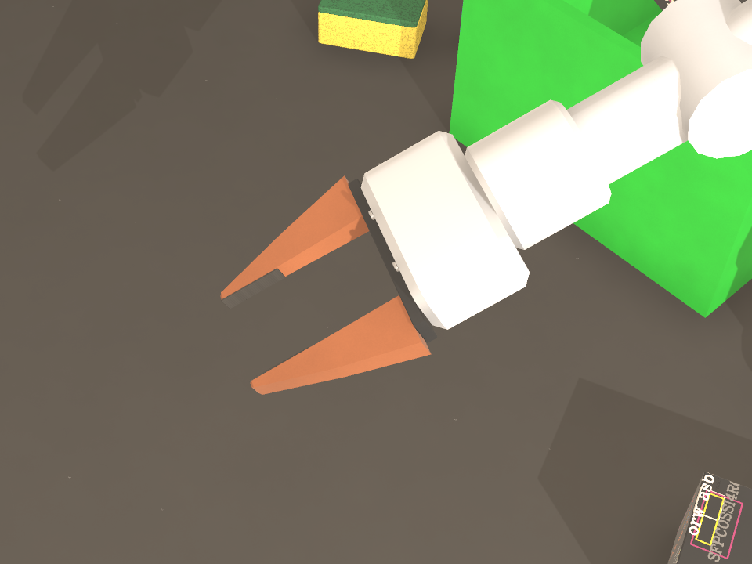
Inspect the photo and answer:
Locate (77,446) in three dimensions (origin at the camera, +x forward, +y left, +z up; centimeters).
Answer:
(75.3, 19.2, -10.6)

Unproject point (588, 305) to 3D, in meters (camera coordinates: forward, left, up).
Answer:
(0.847, -0.154, -0.017)

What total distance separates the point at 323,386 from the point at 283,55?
0.36m

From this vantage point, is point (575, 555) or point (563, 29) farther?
point (563, 29)

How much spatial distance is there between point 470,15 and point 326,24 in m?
0.19

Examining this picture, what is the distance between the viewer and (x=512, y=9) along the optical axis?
32.68 inches

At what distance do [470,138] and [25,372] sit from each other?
1.282ft

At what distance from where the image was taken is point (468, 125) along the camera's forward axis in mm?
937

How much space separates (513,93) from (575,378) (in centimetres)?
22.2

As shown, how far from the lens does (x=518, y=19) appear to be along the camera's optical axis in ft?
2.72

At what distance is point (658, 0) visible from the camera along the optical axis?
0.89 meters

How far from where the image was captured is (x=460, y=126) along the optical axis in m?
0.95

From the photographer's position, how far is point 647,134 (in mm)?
536

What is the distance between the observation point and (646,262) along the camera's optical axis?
2.821ft

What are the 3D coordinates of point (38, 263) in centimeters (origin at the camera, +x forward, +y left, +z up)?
(85.5, 24.6, 1.3)

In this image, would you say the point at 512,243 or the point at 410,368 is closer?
the point at 512,243

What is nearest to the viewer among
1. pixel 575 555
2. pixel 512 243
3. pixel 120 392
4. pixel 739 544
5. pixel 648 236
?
pixel 512 243

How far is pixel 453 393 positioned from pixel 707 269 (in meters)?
0.20

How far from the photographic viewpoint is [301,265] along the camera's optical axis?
593 millimetres

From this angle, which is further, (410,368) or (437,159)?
(410,368)

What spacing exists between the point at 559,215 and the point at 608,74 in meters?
0.28

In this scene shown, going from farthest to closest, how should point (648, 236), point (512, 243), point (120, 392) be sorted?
point (648, 236), point (120, 392), point (512, 243)

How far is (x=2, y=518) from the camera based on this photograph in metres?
0.72
